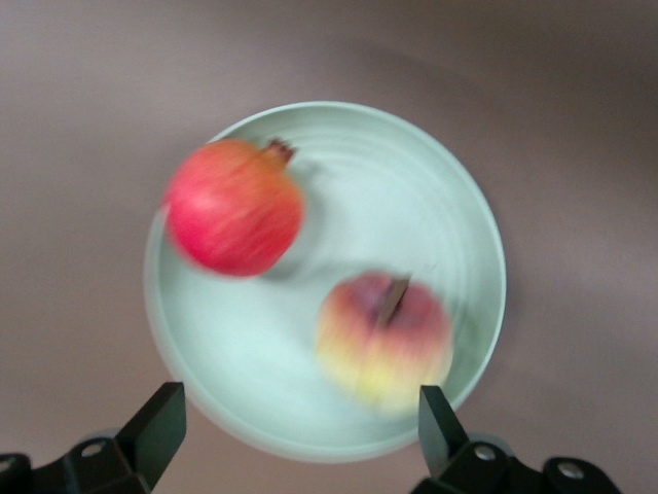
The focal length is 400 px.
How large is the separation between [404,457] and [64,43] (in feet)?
1.265

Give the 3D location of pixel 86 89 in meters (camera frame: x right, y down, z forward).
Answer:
(-0.178, -0.116, 0.287)

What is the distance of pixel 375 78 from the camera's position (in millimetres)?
257

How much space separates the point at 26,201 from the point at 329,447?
11.51 inches

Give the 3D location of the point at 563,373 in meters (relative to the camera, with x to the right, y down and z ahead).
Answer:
(0.152, 0.082, 0.259)

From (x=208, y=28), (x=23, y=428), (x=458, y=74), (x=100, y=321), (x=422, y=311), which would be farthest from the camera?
(x=23, y=428)

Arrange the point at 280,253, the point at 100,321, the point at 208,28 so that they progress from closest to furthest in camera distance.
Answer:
1. the point at 280,253
2. the point at 208,28
3. the point at 100,321

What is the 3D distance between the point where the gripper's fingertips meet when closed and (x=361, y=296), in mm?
61

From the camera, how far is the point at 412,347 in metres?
0.190

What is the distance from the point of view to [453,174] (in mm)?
241

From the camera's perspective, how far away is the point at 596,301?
9.88 inches

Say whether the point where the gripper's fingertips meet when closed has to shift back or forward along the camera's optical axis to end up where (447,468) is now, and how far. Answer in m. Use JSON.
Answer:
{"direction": "back", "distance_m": 0.065}

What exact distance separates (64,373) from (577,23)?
1.444 ft

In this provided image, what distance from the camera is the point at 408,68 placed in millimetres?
253

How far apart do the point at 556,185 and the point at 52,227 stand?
14.21 inches

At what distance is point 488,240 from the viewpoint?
9.59 inches

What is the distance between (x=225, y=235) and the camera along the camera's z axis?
0.672ft

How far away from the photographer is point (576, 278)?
252 millimetres

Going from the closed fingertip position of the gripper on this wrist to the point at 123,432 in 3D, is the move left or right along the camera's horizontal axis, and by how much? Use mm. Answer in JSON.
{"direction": "left", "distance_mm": 50}

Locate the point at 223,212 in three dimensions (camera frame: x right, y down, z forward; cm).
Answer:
(-5.5, -1.8, 20.2)

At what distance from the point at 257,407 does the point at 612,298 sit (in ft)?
0.803

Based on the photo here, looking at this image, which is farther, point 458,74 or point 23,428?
point 23,428

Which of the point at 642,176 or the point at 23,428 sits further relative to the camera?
the point at 23,428

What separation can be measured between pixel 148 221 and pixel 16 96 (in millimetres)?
138

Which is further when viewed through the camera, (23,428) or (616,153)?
(23,428)

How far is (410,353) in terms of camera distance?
18.9 centimetres

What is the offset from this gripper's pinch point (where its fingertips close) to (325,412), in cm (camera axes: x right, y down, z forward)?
(0.6, 5.4, 11.2)
